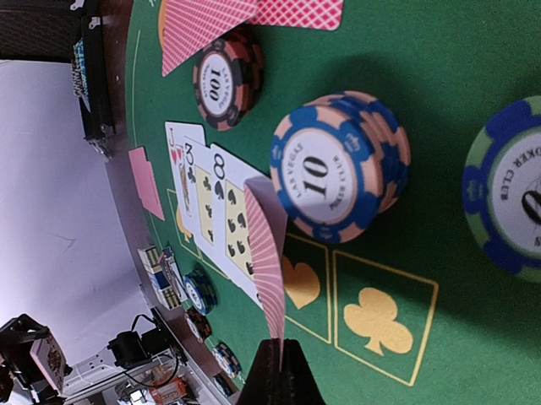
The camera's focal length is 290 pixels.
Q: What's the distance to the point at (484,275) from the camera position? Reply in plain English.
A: Roughly 2.4in from the viewpoint.
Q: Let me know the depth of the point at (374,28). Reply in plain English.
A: That's 2.6in.
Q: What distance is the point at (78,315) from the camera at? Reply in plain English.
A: Around 26.6in.
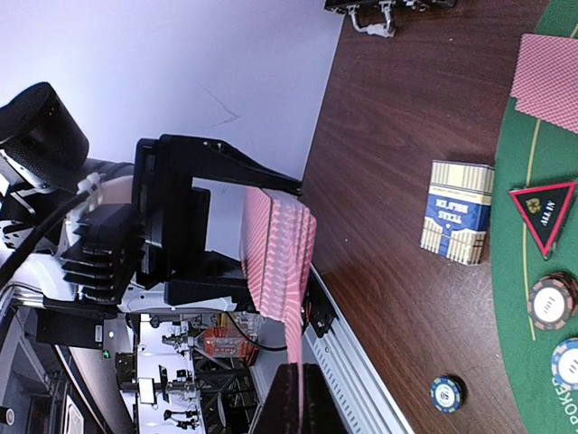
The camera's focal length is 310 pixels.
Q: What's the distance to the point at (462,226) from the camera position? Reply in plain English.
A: Roughly 9.8in from the viewpoint.
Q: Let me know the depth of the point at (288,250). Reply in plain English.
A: That's 5.6in.
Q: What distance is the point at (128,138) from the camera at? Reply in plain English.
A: Around 20.9in.
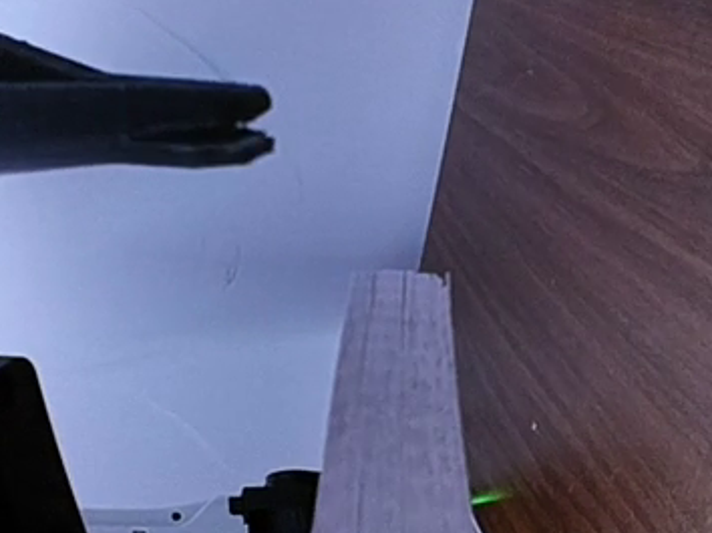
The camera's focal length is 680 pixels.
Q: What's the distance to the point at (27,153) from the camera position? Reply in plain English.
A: Roughly 2.6in from the viewpoint.
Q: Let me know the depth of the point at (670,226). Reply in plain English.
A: That's 10.3in.
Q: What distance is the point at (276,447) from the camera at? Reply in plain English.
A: Around 26.7in.
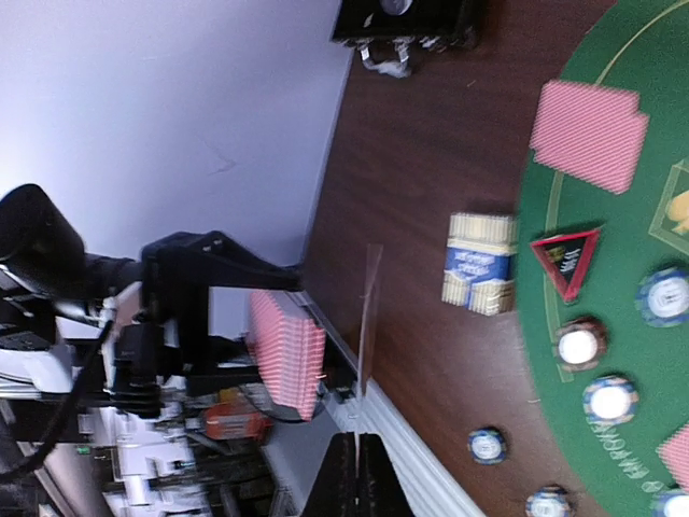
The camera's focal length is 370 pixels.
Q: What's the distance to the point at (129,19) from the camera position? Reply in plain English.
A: Roughly 15.6in from the viewpoint.
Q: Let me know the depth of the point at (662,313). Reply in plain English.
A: That's 7.3in.
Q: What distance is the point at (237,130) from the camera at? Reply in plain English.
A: Around 22.6in.
